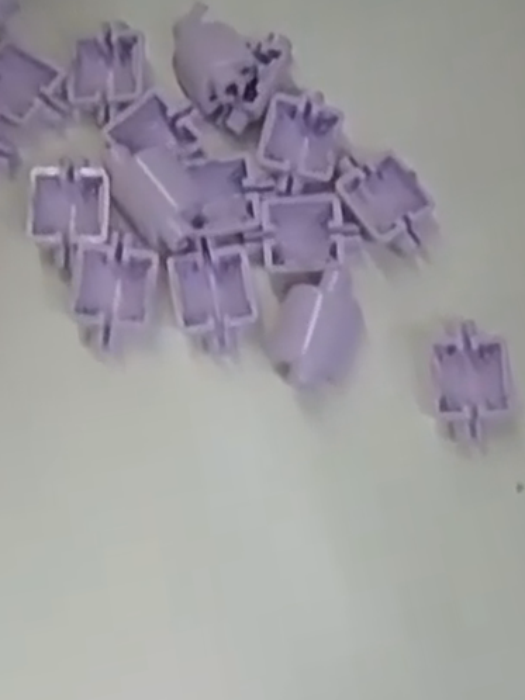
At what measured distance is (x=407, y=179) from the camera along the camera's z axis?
25.4 cm

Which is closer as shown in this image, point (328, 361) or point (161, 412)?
point (328, 361)

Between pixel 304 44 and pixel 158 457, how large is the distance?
0.119 metres

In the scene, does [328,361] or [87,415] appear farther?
[87,415]

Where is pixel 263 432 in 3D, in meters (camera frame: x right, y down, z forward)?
(0.001, 0.022, 0.280)

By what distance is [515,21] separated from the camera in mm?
266

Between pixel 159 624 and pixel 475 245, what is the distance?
0.128 m

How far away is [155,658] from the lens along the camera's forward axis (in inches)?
10.47

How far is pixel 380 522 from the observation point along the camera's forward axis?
0.901ft

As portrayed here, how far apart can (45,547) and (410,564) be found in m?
0.095

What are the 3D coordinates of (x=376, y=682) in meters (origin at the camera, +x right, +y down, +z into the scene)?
(0.029, 0.084, 0.262)

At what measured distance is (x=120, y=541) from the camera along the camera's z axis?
0.273m

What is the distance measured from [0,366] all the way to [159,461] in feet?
0.161

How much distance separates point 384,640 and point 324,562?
2.5 centimetres

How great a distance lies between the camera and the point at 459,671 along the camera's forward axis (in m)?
0.261

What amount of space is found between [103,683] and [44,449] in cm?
6.1

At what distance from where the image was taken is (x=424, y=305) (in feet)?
0.851

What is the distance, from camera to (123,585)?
271 mm

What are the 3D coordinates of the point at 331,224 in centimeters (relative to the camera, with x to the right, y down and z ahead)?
(1.8, -3.2, 25.5)

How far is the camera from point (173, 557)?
27.4cm
